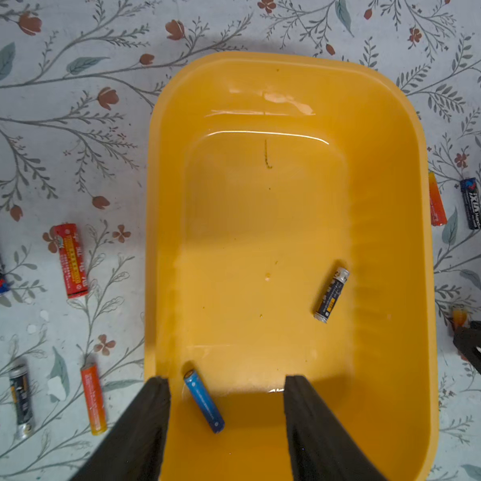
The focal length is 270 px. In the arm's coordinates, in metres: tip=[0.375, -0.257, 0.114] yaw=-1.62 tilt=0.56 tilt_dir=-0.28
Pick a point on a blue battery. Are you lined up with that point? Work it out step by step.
Blue battery: pixel (203, 402)
Spot straight below the gripper: (214, 322)
Error right in the picture ≈ -0.008 m
Error up in the picture ≈ -0.049 m
Picture right, in the arm's axes = (cos(yaw), sin(yaw)) = (cos(-1.62), sin(-1.62)) = (-0.049, -0.999)
Picture up, in the arm's axes = (-sin(yaw), cos(yaw)) = (0.999, -0.049)
Move = error right × picture right + error up × picture up = -0.008 × (-0.049, -0.999) + (-0.049) × (0.999, -0.049) = (-0.049, 0.010) m
New position = tip + move = (0.375, -0.257) + (-0.049, 0.010) = (0.326, -0.247) m
Distance to move = √((-0.049)² + 0.010²) = 0.050 m
Lined up (within 0.02 m)? 0.050 ≥ 0.02, so no
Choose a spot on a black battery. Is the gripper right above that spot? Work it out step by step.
Black battery: pixel (331, 295)
Spot straight below the gripper: (214, 322)
Error right in the picture ≈ 0.089 m
Error up in the picture ≈ 0.017 m
Picture right, in the arm's axes = (cos(yaw), sin(yaw)) = (cos(-1.62), sin(-1.62)) = (-0.049, -0.999)
Picture up, in the arm's axes = (-sin(yaw), cos(yaw)) = (0.999, -0.049)
Move = error right × picture right + error up × picture up = 0.089 × (-0.049, -0.999) + 0.017 × (0.999, -0.049) = (0.013, -0.090) m
New position = tip + move = (0.375, -0.257) + (0.013, -0.090) = (0.388, -0.347) m
Distance to move = √(0.013² + (-0.090)²) = 0.091 m
Lined up (within 0.02 m)? 0.091 ≥ 0.02, so no
